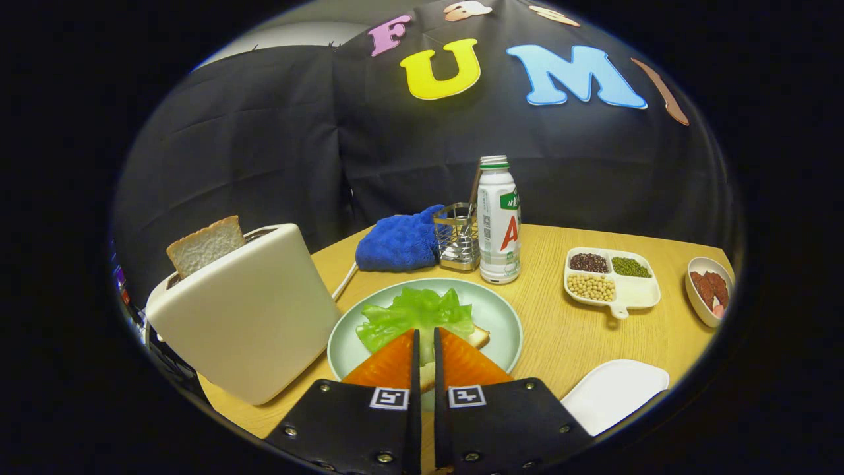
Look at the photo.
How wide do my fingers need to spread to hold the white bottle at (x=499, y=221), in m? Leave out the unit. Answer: 0.053
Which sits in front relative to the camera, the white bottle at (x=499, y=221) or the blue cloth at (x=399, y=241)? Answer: white bottle
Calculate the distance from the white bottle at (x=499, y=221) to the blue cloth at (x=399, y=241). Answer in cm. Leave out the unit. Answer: 18.4
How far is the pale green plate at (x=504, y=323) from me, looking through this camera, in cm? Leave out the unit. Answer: 19.5
